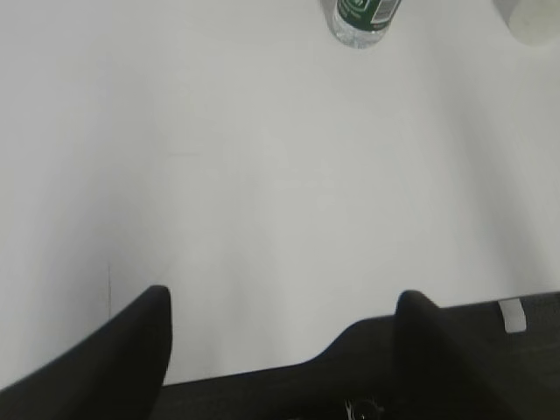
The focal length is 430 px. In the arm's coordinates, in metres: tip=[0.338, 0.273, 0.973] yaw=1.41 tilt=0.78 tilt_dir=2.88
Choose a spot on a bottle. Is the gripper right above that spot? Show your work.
Bottle: pixel (360, 21)
Spot straight below the gripper: (255, 353)
Error right in the image ≈ 0.091 m
Error up in the image ≈ 0.300 m
Image right, in the arm's axes = (cos(yaw), sin(yaw)) = (cos(1.41), sin(1.41)) = (0.160, 0.987)
Image up, in the arm's axes = (-sin(yaw), cos(yaw)) = (-0.987, 0.160)
Move = error right × image right + error up × image up = 0.091 × (0.160, 0.987) + 0.300 × (-0.987, 0.160) = (-0.282, 0.138) m
Target = tip + move = (0.338, 0.273) + (-0.282, 0.138) = (0.056, 0.411) m
Distance to move = √((-0.282)² + 0.138²) = 0.314 m
Lined up (within 0.02 m)? 0.314 ≥ 0.02, so no
